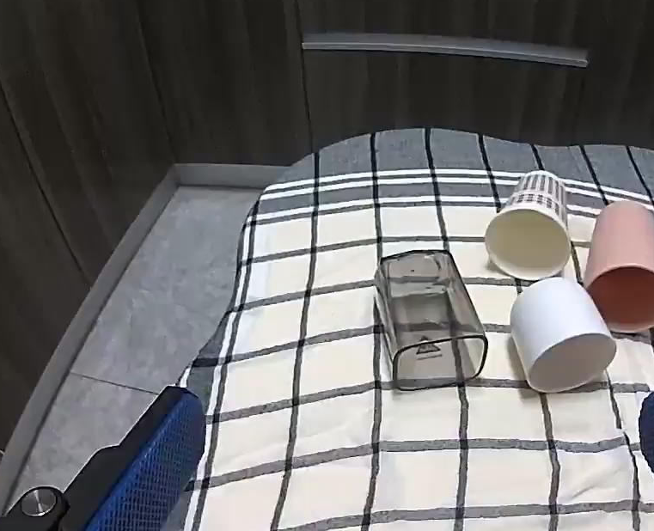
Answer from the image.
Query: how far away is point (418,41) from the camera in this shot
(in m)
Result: 0.975
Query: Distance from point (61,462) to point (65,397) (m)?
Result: 0.148
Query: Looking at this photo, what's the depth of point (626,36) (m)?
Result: 0.841
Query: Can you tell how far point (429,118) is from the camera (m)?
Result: 1.093
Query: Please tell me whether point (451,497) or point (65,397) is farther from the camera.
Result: point (65,397)
